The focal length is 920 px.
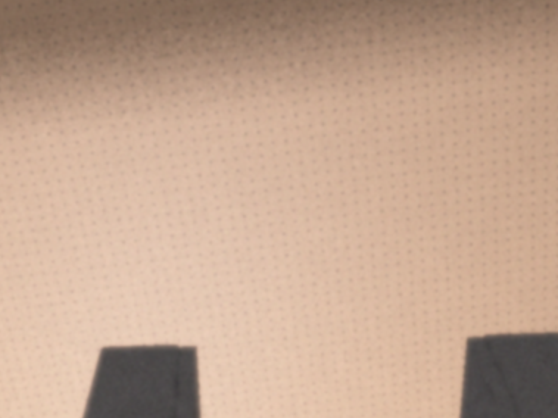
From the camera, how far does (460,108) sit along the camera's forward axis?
99.7cm

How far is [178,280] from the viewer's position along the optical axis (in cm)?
107.1

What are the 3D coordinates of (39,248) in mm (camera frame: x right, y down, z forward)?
(-274, 45, 1043)

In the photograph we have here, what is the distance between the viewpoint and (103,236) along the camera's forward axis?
1041mm

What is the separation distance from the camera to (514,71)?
38.69 inches

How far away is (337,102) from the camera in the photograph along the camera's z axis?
3.237 ft

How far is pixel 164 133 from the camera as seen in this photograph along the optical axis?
99.1 cm

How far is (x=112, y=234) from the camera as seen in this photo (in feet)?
3.414

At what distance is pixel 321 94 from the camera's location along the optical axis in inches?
38.66

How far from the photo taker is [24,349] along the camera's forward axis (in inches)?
43.34

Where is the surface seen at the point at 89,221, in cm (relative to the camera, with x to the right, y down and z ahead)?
(-21.4, 1.4, 103.2)

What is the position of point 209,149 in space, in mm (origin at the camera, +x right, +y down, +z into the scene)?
(-76, -65, 1002)
